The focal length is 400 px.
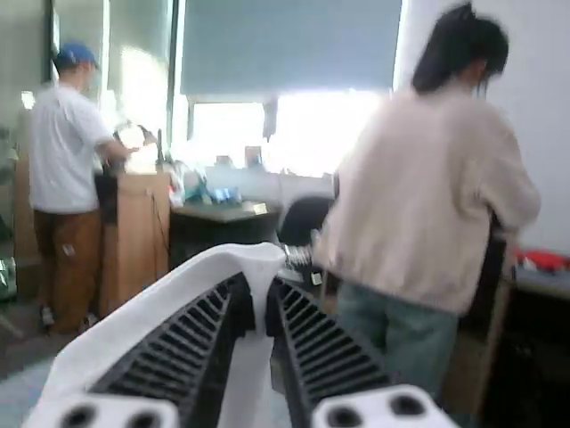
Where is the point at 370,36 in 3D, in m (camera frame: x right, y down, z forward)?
(0.487, -0.926, 2.182)

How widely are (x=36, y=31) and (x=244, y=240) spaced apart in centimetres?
181.7

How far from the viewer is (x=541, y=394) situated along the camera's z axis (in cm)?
155.2

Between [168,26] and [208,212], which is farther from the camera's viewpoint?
[168,26]

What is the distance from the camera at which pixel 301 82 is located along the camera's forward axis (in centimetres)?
246.1

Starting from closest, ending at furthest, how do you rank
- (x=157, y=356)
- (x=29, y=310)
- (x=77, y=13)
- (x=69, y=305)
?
(x=157, y=356) → (x=69, y=305) → (x=29, y=310) → (x=77, y=13)

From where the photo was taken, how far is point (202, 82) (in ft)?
9.637

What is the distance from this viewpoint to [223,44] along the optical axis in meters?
2.774

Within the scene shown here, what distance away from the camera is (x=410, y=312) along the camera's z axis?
1.045 m

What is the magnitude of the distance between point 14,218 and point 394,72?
7.441ft

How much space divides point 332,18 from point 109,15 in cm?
153.4

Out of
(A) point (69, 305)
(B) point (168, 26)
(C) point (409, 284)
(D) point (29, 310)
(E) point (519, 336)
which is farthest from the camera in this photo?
(B) point (168, 26)

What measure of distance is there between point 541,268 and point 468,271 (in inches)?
21.79

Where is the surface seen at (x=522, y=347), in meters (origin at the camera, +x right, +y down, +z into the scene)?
(0.903, 0.516, 1.514)

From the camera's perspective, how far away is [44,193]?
1880 mm

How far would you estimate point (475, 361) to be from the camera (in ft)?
3.909

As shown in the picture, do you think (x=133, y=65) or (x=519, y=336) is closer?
(x=519, y=336)

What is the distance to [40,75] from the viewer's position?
2570mm

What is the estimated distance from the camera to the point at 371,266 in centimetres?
107.0

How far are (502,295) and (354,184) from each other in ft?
1.812

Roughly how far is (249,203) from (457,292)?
1.710 metres

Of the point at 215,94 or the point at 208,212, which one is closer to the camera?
the point at 208,212

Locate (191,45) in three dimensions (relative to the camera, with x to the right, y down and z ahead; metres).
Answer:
(-0.639, -1.180, 2.946)
